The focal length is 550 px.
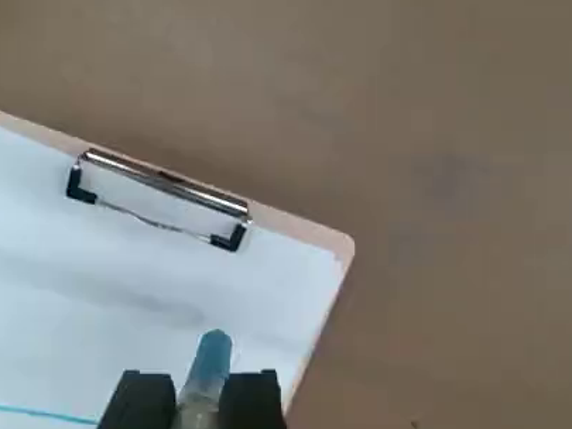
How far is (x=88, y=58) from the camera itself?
27.0cm

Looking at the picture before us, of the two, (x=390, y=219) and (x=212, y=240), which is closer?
(x=212, y=240)

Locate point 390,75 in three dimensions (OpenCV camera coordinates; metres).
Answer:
(0.055, -0.075, 0.301)

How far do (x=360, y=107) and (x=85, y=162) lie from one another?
14.9cm

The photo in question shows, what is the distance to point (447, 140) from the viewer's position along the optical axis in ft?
1.031

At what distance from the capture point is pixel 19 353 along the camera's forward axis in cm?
28.7

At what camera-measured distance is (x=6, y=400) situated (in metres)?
0.291

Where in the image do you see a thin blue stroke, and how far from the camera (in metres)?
(26, 411), 0.294 metres

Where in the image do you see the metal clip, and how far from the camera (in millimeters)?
(158,196), 283 millimeters

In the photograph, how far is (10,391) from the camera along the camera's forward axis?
0.290m

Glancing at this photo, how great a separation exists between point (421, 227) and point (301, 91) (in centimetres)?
10.5

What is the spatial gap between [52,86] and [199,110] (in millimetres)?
76

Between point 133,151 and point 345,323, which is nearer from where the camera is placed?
point 133,151

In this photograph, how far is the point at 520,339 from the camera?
349 millimetres

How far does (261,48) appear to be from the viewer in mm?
286

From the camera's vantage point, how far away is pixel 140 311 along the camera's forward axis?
29.4 cm

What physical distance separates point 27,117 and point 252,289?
15.0 centimetres

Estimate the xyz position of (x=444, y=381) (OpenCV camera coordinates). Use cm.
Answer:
(9.7, 10.4, 34.5)

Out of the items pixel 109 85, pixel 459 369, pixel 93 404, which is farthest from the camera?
pixel 459 369
